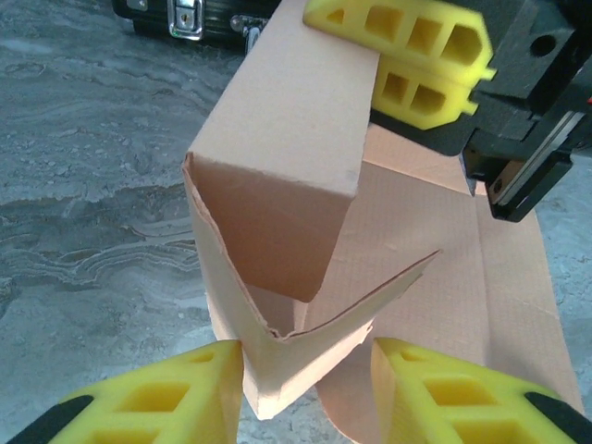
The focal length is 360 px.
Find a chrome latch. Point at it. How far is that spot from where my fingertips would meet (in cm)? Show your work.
Where the fingertips would meet: at (305, 359), depth ≈ 9.3 cm
Chrome latch: at (186, 13), depth ≈ 25.5 cm
Ahead = object depth - fingertip depth = 25.5 - 9.3 = 16.2 cm
Right of the fingertips ≈ -8.2 cm
Down from the fingertips ≈ -18.3 cm
Straight-line distance = √(ahead² + right² + down²) = √(16.2² + (-8.2)² + (-18.3)²) = 25.8 cm
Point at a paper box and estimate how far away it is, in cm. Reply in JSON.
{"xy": [313, 235], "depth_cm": 8.9}
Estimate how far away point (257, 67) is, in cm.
10.2
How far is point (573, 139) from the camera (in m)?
0.116
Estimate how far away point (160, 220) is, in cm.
19.2
